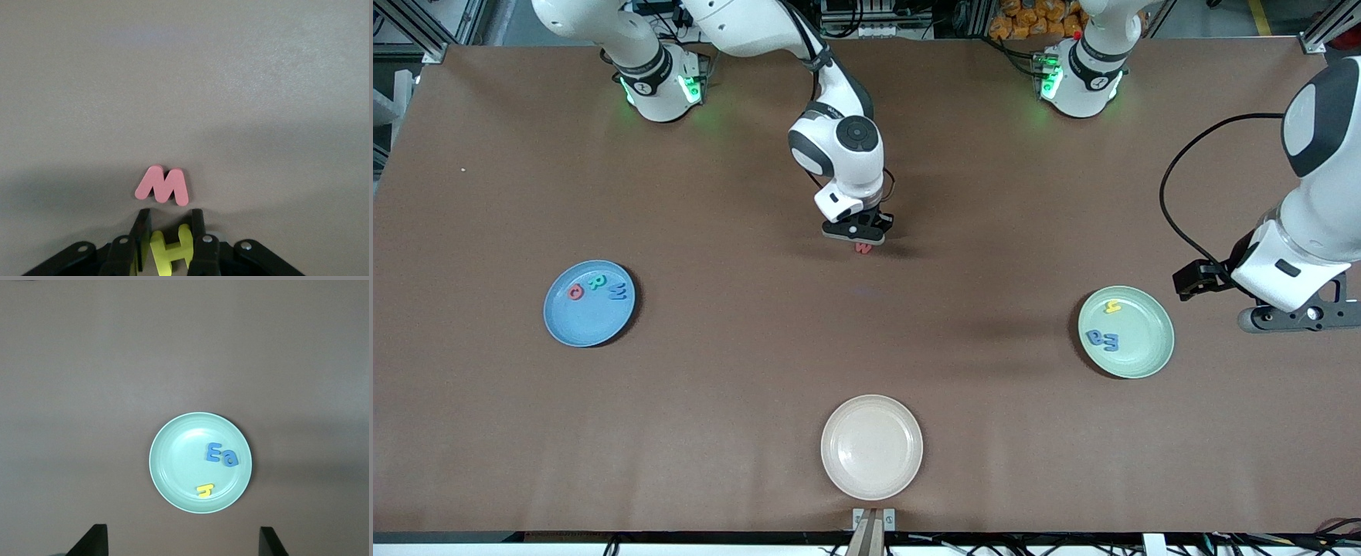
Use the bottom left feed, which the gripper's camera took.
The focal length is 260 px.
Q1. Is the green plate at pixel (174, 478) leftward or rightward of the gripper? Tell me briefly.
A1. My answer: left.

Q2. gripper pushed 59 centimetres where it points... still short of the green plate at pixel (174, 478)?
A2. No.

